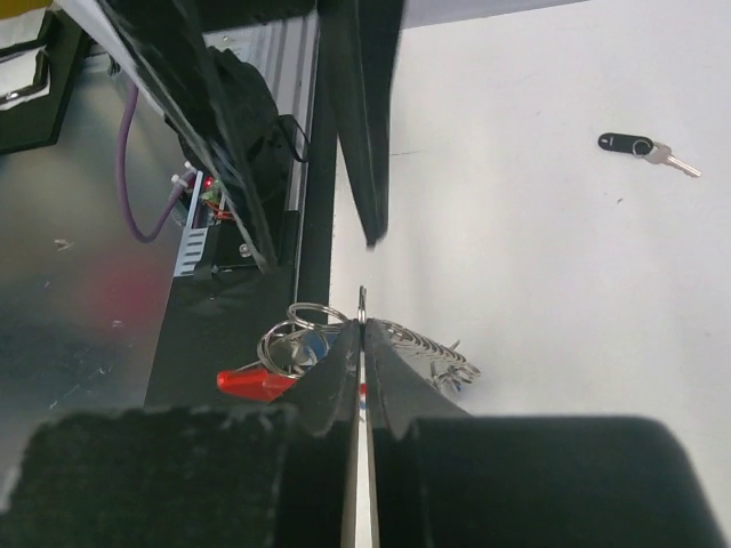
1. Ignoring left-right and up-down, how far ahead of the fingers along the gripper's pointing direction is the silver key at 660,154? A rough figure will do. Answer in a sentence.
Along where the gripper points, the separation between its tips and the silver key at 660,154 is 0.27 m.
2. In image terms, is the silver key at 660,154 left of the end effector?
no
